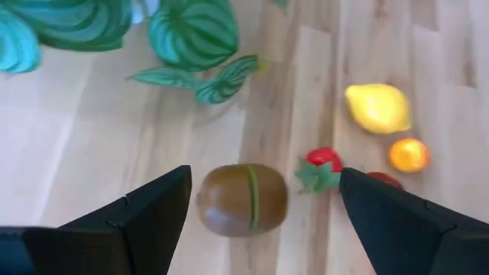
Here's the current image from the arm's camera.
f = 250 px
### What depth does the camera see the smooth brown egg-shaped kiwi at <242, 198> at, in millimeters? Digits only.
163

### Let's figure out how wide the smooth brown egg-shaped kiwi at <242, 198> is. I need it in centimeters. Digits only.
6.4

